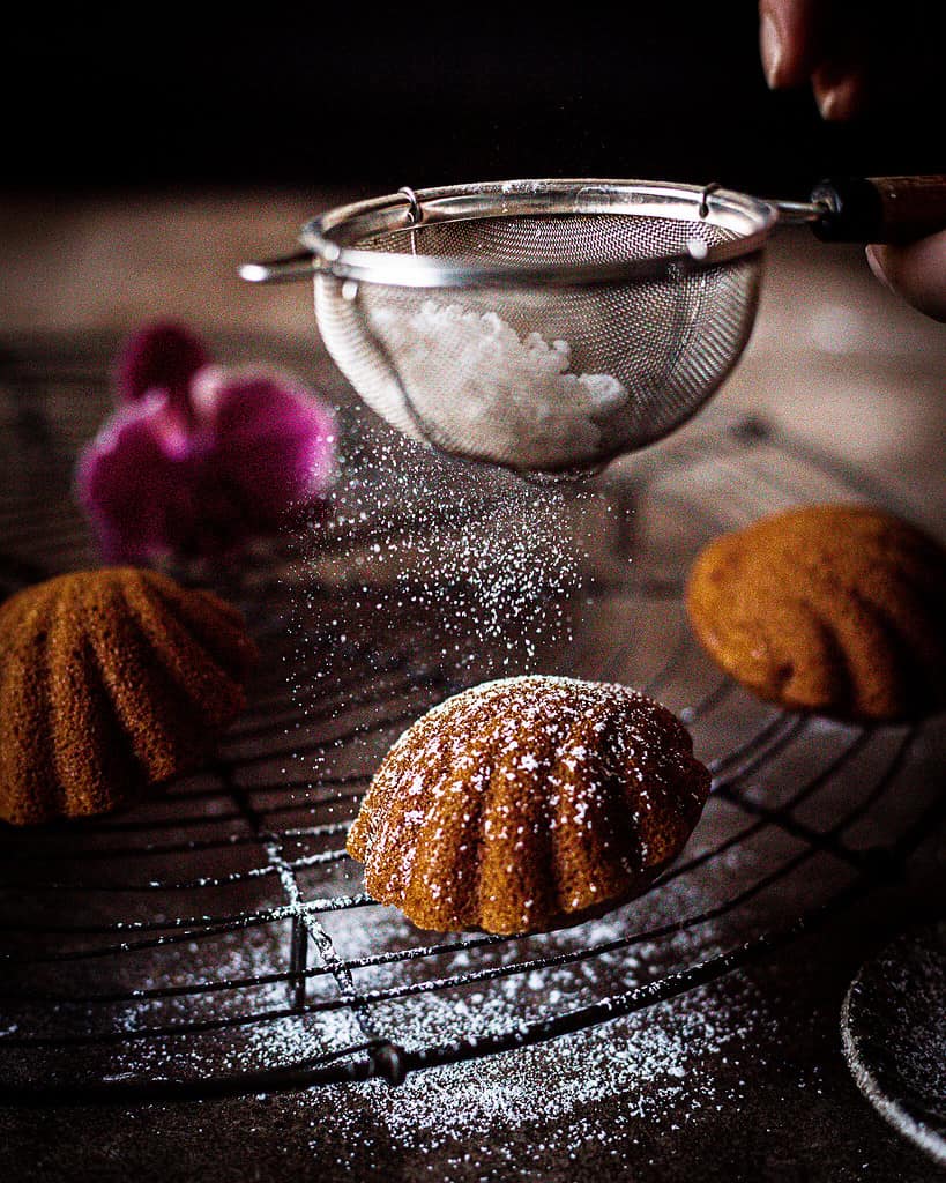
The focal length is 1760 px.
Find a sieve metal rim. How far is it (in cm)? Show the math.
Position in the image: (534, 202)
Endpoints: (299, 238), (779, 216)
Apparent span = sqrt((779 - 299)^2 + (238 - 216)^2) = 481 px
True span ≈ 8.5 cm
Distance from the camera = focal length * true span / apparent span = 1760 * 8.5 / 481 = 31.1 cm
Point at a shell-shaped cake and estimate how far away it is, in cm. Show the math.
Position in the image: (529, 806)
Endpoints: (351, 853), (695, 760)
Apparent span = sqrt((695 - 351)^2 + (853 - 760)^2) = 356 px
True span ≈ 5.9 cm
Distance from the camera = focal length * true span / apparent span = 1760 * 5.9 / 356 = 29.2 cm
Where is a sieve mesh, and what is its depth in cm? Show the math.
Position in the image: (543, 335)
Endpoints: (334, 352), (752, 317)
Apparent span = sqrt((752 - 334)^2 + (352 - 317)^2) = 419 px
True span ≈ 7.3 cm
Distance from the camera = focal length * true span / apparent span = 1760 * 7.3 / 419 = 30.7 cm
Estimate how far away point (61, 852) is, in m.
0.351
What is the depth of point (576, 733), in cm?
29.7
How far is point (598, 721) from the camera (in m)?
0.300
